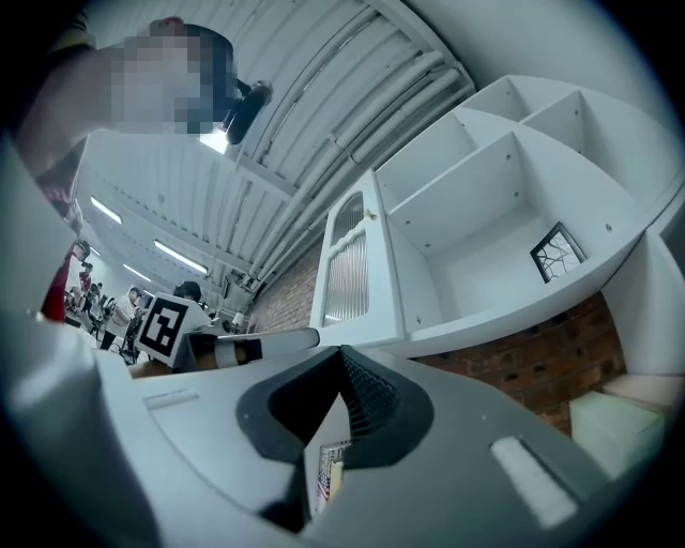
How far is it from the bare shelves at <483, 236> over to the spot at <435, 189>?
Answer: about 23.3 centimeters
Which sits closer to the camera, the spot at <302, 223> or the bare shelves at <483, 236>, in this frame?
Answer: the bare shelves at <483, 236>
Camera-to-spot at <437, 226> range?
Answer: about 43.8 centimeters
